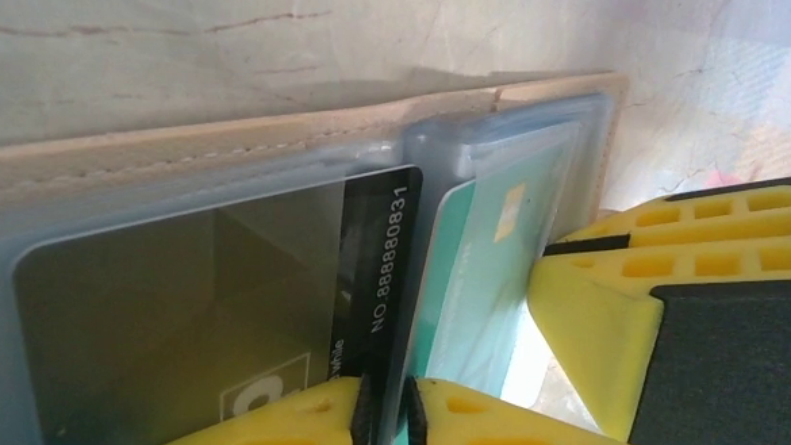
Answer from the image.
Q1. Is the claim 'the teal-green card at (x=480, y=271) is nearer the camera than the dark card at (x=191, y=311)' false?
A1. yes

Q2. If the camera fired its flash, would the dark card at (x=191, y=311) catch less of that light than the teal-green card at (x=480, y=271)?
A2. no

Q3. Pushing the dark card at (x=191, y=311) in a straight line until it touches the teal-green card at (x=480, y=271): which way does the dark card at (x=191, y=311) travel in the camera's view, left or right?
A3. right

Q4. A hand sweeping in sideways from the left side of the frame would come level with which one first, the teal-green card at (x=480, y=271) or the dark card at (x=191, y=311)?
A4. the dark card

